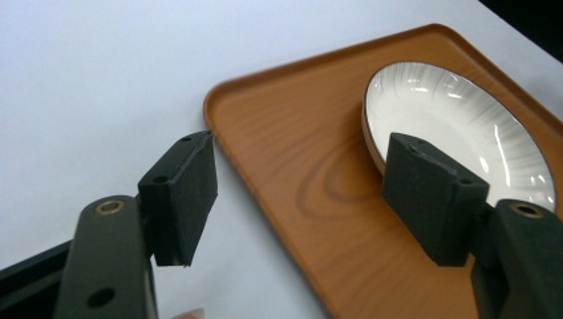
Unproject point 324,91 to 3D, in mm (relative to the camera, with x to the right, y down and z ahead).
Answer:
(41, -65, 274)

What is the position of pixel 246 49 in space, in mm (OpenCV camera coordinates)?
(-34, -106, 277)

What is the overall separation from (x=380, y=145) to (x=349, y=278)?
120mm

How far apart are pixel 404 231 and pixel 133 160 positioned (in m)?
0.200

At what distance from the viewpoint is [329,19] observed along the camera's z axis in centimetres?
34.7

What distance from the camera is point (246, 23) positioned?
299 mm

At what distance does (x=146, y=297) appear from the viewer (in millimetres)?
49

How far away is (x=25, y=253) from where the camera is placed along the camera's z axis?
14.6 centimetres

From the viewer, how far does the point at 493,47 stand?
434 mm

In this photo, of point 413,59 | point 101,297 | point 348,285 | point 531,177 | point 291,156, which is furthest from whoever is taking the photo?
point 413,59

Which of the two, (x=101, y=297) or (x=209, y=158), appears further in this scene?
(x=209, y=158)

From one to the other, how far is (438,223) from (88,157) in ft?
0.629

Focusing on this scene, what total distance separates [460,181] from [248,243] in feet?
0.443

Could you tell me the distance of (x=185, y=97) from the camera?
228mm

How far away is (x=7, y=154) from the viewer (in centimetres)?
16.9

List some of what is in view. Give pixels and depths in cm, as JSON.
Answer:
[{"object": "plate", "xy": [466, 126], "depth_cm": 29.3}]

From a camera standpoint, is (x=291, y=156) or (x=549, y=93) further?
(x=549, y=93)

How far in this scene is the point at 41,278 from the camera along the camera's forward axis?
0.064m
